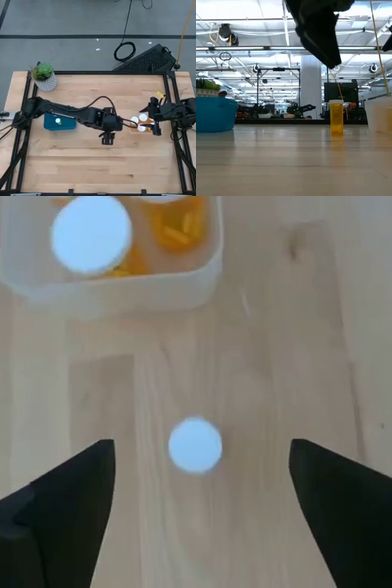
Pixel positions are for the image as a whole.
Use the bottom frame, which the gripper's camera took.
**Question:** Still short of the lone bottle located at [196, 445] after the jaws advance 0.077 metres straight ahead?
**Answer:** no

